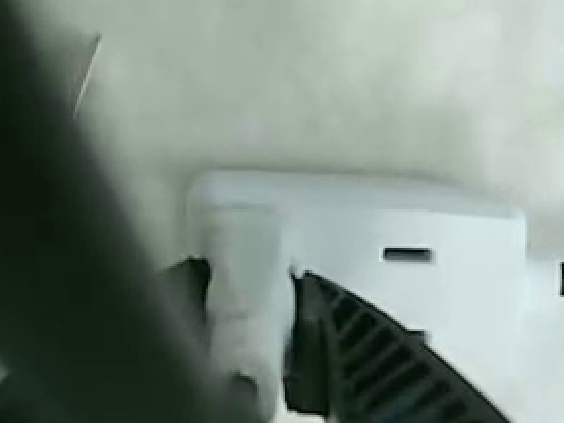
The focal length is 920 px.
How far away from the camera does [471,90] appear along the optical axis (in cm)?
13.7

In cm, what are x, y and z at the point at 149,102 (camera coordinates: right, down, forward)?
(-1.9, -1.6, 13.4)

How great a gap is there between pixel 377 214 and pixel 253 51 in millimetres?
30

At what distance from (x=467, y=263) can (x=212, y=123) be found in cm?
4.4

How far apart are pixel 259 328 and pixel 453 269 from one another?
0.034 metres

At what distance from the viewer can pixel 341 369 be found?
0.357 feet

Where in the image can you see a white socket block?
[398,240]

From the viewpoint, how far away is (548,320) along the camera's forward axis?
0.490 feet

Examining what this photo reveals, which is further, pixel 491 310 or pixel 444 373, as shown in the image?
pixel 491 310

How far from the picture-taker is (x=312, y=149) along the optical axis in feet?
0.458

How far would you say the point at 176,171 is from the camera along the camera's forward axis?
138mm

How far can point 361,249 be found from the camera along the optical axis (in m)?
0.134

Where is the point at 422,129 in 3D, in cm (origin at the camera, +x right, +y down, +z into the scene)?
(2.1, -1.3, 13.9)

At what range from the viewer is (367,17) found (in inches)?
5.23

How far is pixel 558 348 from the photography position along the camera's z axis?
15.1cm

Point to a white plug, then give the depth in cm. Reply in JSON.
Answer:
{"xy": [249, 291], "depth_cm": 12.4}
